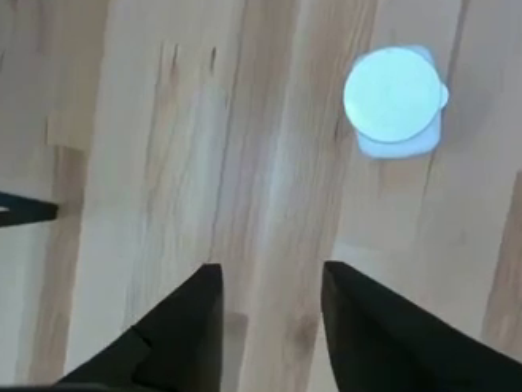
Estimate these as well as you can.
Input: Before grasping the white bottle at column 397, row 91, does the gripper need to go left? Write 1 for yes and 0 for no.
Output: 0
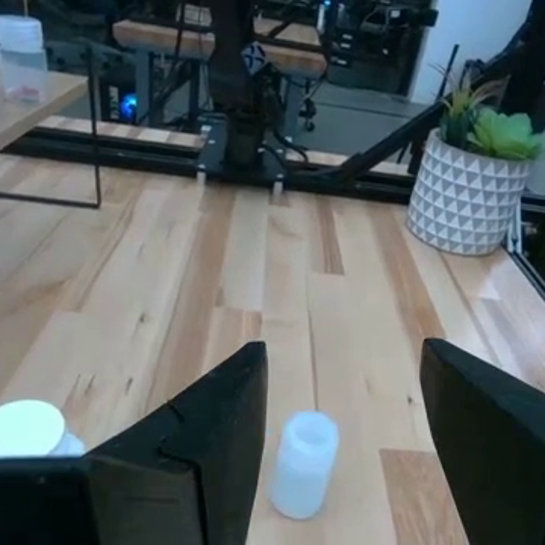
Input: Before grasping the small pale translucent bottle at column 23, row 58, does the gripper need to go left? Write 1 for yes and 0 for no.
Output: 1
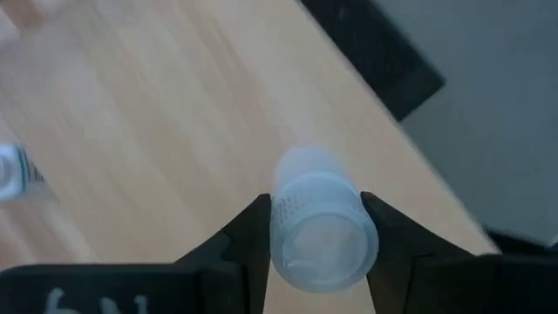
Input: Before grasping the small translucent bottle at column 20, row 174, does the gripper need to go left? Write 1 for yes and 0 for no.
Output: 1
